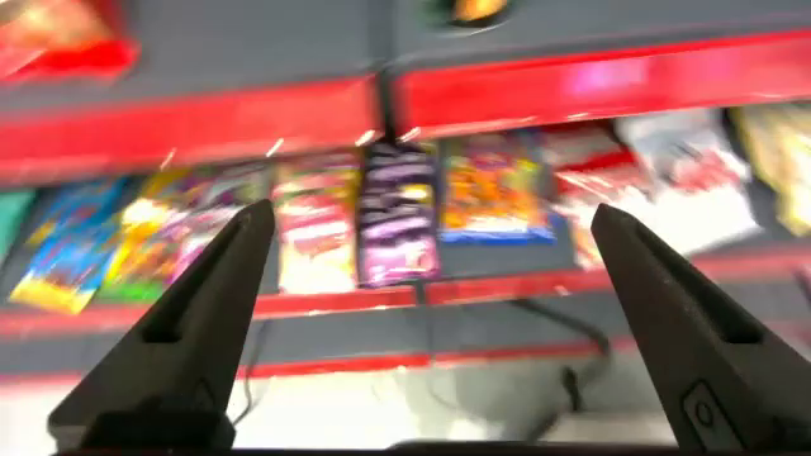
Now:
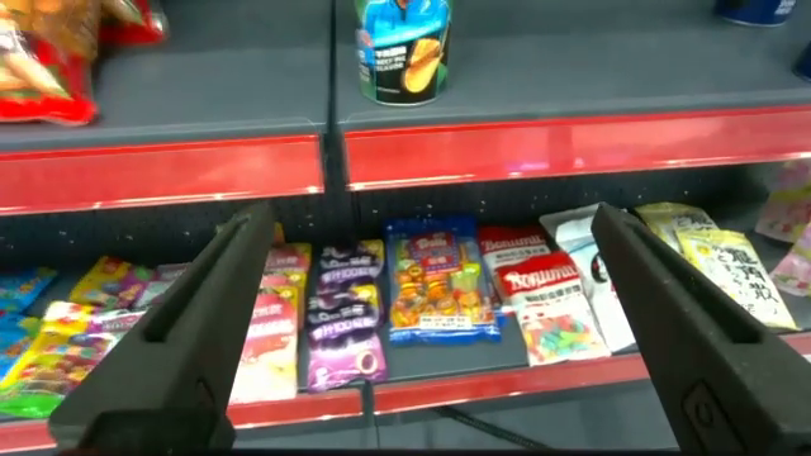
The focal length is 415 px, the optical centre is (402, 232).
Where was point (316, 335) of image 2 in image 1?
[370, 234]
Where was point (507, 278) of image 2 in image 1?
[566, 177]
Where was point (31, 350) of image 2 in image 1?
[122, 247]
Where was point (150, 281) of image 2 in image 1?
[215, 178]
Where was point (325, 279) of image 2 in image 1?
[377, 177]
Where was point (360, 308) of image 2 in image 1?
[412, 208]
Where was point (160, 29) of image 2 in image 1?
out of view
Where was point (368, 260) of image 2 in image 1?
[419, 156]
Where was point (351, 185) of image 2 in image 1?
[408, 129]
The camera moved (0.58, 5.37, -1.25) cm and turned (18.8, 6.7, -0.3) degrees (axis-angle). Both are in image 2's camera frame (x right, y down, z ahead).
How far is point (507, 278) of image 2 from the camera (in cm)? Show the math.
Same point in image 1: (566, 177)
Lens distortion: small
Corrected for the turn = (566, 177) rotated by (-18.8, -6.7, 0.3) degrees = (513, 315)
Disparity in y = 315 - 278 = 37 px
Pixels from centre = 315 - 232 = 83 px
Depth = (focal length * move down - pixels from centre * move ahead) / disparity = (415 * 5.37 - 83 * (-1.25)) / 37 = (2228.55 - (-103.75)) / 37 = 2332.3 / 37 = 63.0 cm
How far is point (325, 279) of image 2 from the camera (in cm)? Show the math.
Same point in image 1: (377, 177)
Lens distortion: small
Corrected for the turn = (377, 177) rotated by (-18.8, -6.7, 0.3) degrees = (327, 315)
Disparity in y = 315 - 279 = 36 px
Pixels from centre = 315 - 232 = 83 px
Depth = (focal length * move down - pixels from centre * move ahead) / disparity = (415 * 5.37 - 83 * (-1.25)) / 36 = (2228.55 - (-103.75)) / 36 = 2332.3 / 36 = 64.8 cm
